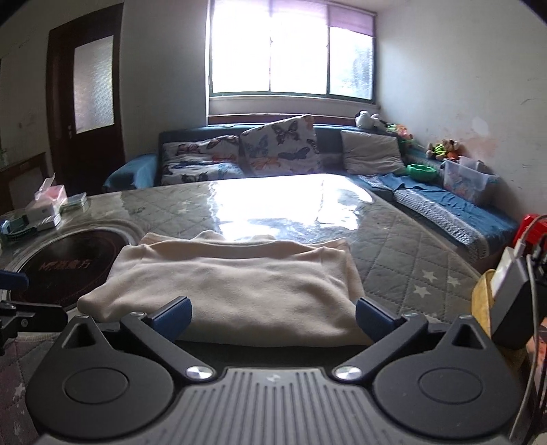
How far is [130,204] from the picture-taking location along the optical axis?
19.67 inches

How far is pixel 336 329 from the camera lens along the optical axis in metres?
0.187

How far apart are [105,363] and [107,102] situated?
2870mm

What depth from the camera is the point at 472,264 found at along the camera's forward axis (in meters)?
1.081

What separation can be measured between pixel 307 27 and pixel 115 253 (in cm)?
329.9

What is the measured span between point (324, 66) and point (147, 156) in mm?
2353

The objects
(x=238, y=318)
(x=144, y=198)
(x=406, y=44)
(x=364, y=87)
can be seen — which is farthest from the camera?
(x=364, y=87)

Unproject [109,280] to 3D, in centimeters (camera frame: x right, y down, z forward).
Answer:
(-17.6, 4.5, 22.6)

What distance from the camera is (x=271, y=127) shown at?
1.926 meters

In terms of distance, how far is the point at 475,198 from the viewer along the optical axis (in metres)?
1.412

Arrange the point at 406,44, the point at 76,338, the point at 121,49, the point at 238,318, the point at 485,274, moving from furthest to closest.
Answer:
the point at 406,44 → the point at 121,49 → the point at 485,274 → the point at 238,318 → the point at 76,338

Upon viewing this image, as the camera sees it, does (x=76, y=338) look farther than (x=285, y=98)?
No

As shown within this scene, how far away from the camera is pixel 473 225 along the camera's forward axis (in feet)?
3.732

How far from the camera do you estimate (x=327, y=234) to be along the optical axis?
0.376 m

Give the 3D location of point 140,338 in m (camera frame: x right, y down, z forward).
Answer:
(-0.043, 0.032, 0.069)

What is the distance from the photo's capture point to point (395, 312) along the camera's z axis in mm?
231

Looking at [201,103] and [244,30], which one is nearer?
[201,103]

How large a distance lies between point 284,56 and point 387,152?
5.483 ft

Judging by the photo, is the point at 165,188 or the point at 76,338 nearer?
the point at 76,338

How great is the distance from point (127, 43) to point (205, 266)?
2.419 m

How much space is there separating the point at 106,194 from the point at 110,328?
2.148 ft

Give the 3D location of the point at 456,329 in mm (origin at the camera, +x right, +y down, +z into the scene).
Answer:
(62, 31, 65)

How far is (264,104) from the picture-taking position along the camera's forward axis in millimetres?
2536
